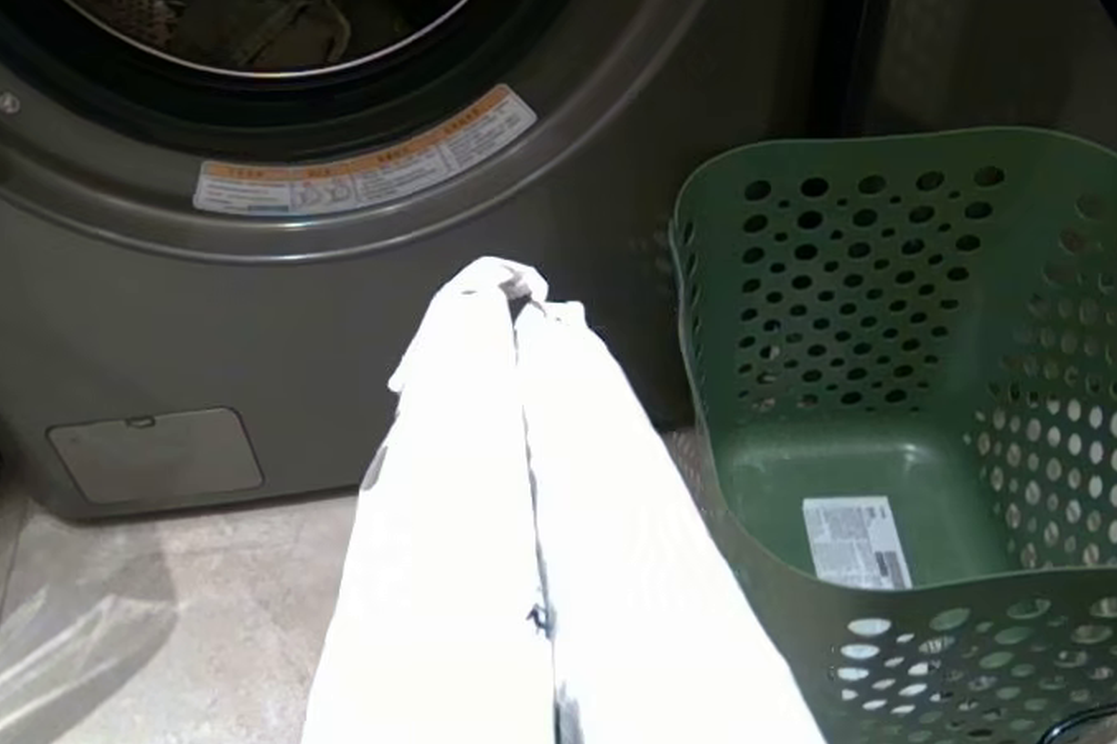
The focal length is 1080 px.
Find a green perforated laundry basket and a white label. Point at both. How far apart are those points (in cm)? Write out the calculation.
Green perforated laundry basket: pixel (1009, 445), depth ≈ 81.2 cm
White label: pixel (261, 190), depth ≈ 74.3 cm
Gap across the image ≈ 58.6 cm
Depth gap = 81.2 − 74.3 = 6.9 cm
Distance = √(gap across the image² + depth gap²) = √(58.6² + 6.9²) = 59.0 cm
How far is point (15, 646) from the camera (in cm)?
90.7
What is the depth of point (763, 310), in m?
0.838
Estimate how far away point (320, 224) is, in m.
0.752
